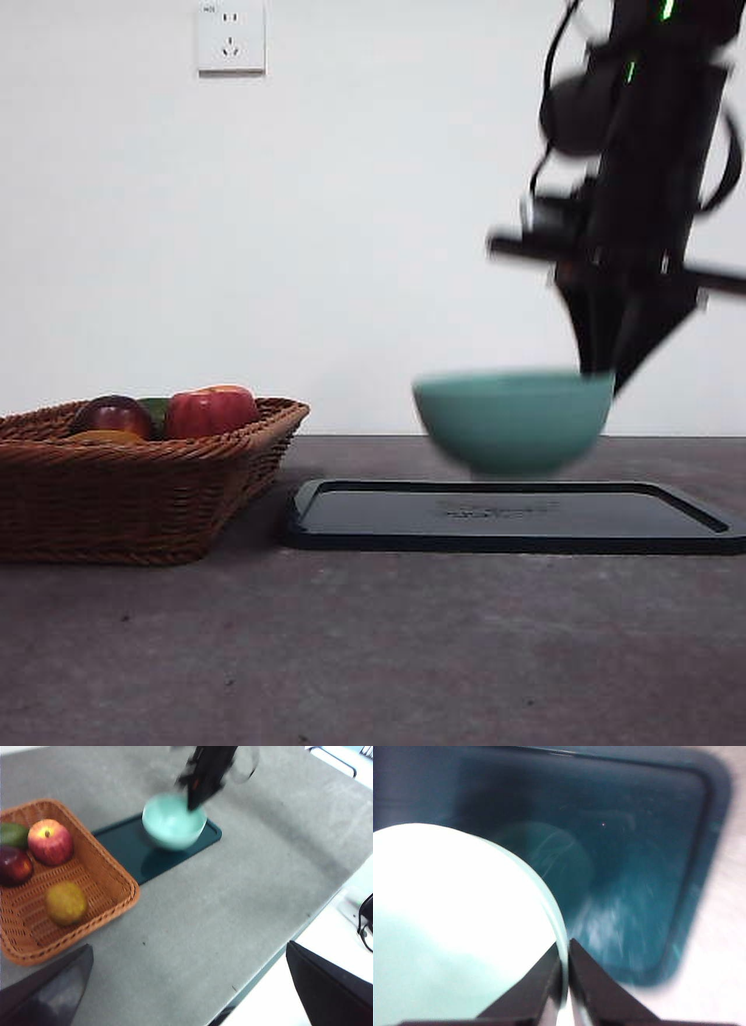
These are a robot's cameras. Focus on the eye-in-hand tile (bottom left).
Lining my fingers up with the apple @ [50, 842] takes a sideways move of 0.228 meters to the left.
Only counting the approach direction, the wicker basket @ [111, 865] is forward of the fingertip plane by 0.312 meters.
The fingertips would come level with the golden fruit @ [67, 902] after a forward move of 0.253 meters.
